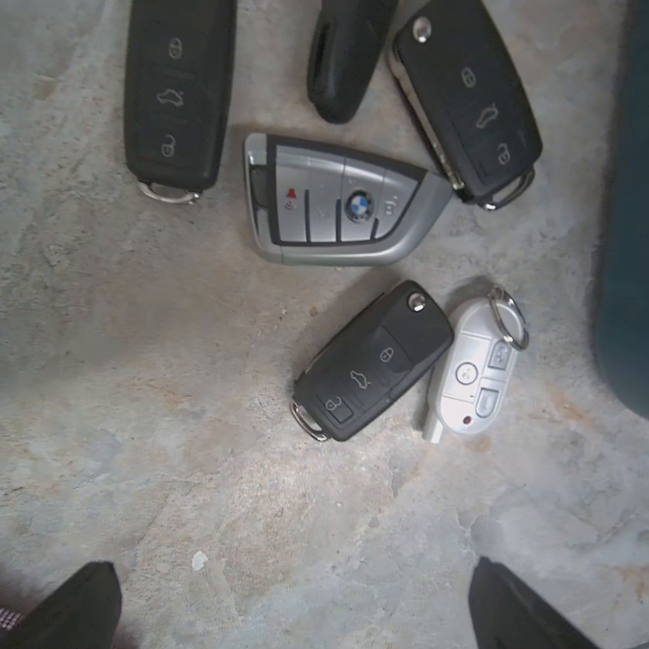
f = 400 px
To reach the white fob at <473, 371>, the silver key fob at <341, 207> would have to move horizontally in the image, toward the right.
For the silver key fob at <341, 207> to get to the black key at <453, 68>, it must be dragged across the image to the right.
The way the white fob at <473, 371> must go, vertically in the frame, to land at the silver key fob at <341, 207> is up.
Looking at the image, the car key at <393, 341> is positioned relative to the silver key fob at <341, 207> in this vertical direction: down.
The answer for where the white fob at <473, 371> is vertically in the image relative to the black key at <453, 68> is down.
